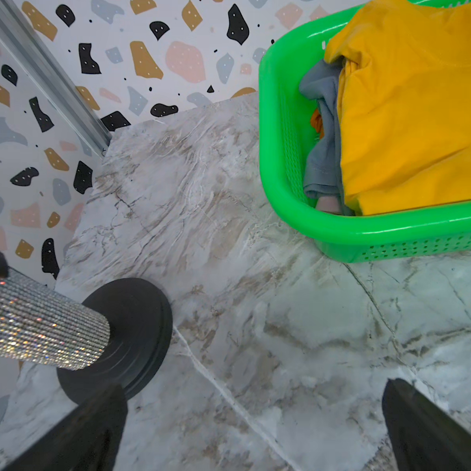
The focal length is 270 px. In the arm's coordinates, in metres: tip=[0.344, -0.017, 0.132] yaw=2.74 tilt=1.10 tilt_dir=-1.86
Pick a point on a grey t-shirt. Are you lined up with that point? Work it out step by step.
Grey t-shirt: pixel (329, 133)
Spot straight below the gripper: (291, 417)
Error right in the picture ≈ 0.059 m
Error up in the picture ≈ 0.209 m
Picture right, in the arm's axes = (cos(yaw), sin(yaw)) = (cos(2.74), sin(2.74)) = (-0.920, 0.391)
Picture up, in the arm's axes = (-sin(yaw), cos(yaw)) = (-0.391, -0.920)
Move = error right × picture right + error up × picture up = 0.059 × (-0.920, 0.391) + 0.209 × (-0.391, -0.920) = (-0.136, -0.169) m
Goal = tip + move = (0.344, -0.017) + (-0.136, -0.169) = (0.208, -0.186) m
Length of the move = √((-0.136)² + (-0.169)²) = 0.217 m
Lined up (within 0.02 m)? 0.217 ≥ 0.02, so no
